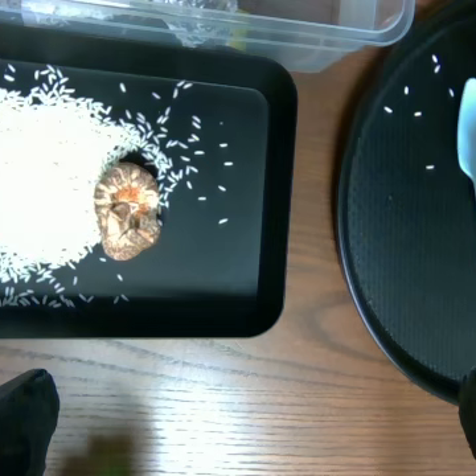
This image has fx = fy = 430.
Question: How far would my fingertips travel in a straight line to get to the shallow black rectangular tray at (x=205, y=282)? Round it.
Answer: 23 cm

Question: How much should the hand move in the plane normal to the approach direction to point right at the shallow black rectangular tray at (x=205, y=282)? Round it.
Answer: left: 4 cm, then down: 10 cm

